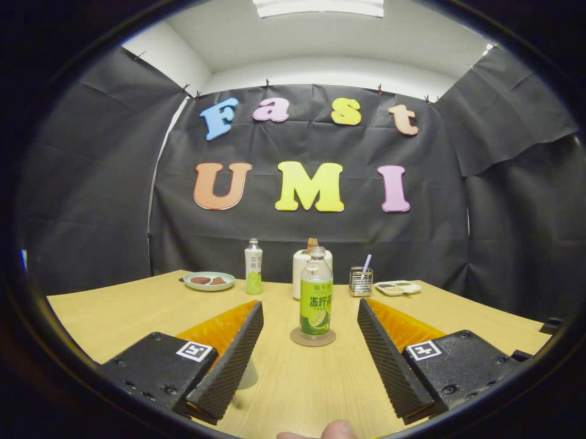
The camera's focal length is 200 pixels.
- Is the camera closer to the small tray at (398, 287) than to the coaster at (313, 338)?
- no
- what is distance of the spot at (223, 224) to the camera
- Maybe 94.3 centimeters.
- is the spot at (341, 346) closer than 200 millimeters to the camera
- no
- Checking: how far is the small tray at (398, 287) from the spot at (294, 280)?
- My estimate is 39.1 centimeters.
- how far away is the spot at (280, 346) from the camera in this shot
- Somewhere near 30.5 centimeters.
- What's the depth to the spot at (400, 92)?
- Somewhere near 97.5 centimeters.
